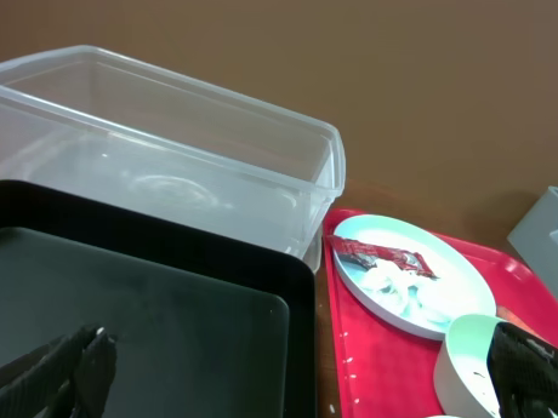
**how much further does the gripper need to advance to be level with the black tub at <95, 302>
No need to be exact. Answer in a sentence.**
Ignoring sideways offset, the black tub at <95, 302> is ahead of the fingertips along the approach axis by 0.16 m.

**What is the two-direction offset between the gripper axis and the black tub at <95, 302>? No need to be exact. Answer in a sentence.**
In gripper coordinates, pointing the fingers straight at the black tub at <95, 302> calls for a shift of 0.15 m to the left and 0.12 m down.

